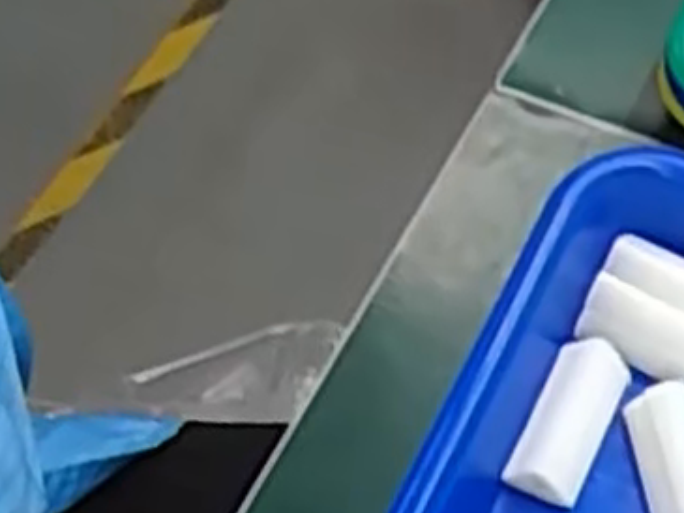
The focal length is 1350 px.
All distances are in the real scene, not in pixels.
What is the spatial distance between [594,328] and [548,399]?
0.027 meters

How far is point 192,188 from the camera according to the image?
1.253 meters

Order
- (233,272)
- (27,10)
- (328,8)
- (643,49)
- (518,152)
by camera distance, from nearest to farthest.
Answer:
(643,49) < (518,152) < (233,272) < (328,8) < (27,10)

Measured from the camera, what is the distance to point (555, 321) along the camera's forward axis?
38.4cm

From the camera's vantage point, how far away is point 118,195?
1.267 m

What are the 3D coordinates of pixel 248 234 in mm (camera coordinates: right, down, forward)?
(-82, -19, 1187)

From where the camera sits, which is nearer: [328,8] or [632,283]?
[632,283]

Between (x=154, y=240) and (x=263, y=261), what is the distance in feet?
0.374

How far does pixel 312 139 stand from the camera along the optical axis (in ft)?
4.071

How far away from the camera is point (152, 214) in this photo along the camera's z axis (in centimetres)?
124.1

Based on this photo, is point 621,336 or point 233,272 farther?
point 233,272

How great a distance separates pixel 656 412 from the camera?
360mm

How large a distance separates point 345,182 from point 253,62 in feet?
0.673

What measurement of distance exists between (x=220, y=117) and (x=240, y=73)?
5.0cm

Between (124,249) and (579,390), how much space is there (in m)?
0.887

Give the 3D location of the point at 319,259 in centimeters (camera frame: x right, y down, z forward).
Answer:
(-1.9, 0.2, 114.3)

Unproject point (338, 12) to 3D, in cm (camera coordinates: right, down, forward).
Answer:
(-0.3, -23.7, 132.5)

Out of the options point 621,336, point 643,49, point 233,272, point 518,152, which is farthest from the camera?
point 233,272

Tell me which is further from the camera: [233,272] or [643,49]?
[233,272]

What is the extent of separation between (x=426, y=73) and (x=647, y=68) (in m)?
0.801

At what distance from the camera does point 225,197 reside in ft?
4.030

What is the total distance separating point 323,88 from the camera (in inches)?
50.01

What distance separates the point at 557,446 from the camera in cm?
35.6
